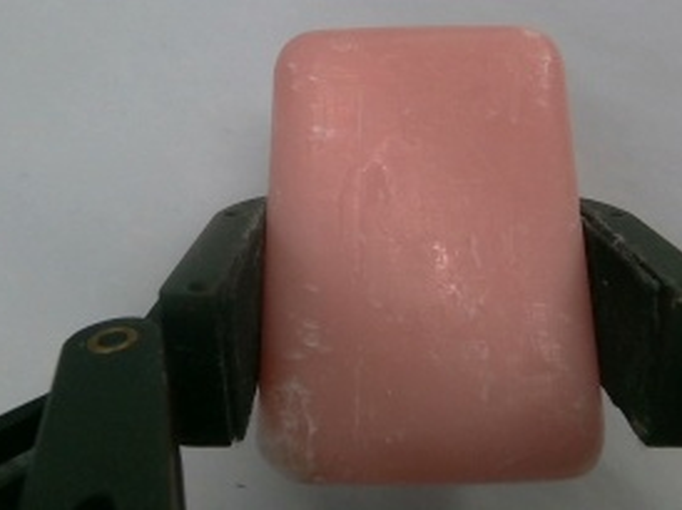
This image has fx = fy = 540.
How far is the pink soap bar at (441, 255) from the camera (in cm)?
7.9
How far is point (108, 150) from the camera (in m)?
0.137
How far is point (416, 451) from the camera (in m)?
0.072
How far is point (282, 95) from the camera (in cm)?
8.3
